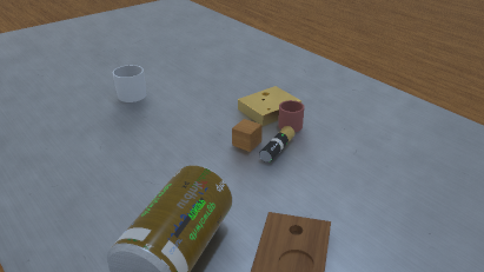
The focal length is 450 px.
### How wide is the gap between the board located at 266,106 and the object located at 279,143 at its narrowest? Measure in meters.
0.035 m

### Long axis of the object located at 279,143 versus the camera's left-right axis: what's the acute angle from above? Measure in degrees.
59 degrees

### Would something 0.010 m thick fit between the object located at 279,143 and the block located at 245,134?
yes

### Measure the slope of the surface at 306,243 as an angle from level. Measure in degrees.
0 degrees

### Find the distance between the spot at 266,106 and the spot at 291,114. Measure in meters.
0.053 m

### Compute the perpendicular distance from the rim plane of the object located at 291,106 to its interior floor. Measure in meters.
0.028 m

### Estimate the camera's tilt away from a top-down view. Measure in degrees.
57 degrees

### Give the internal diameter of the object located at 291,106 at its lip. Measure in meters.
0.029 m

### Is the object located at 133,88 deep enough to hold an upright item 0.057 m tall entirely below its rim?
no

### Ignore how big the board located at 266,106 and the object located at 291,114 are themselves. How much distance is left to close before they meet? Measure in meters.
0.006 m

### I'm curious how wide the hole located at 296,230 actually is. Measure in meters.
0.014 m

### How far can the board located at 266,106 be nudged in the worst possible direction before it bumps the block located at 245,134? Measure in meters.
0.035 m

